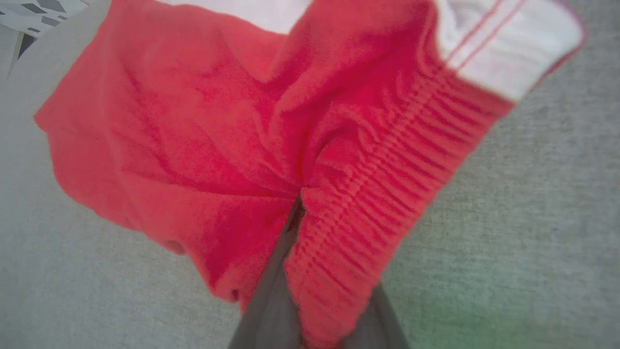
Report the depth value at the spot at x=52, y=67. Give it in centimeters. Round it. 26 cm
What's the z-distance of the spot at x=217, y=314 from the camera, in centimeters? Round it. 12 cm
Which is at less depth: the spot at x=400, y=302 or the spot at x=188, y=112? The spot at x=400, y=302
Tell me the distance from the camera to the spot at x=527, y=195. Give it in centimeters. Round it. 8 cm
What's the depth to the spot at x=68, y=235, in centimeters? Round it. 18 cm
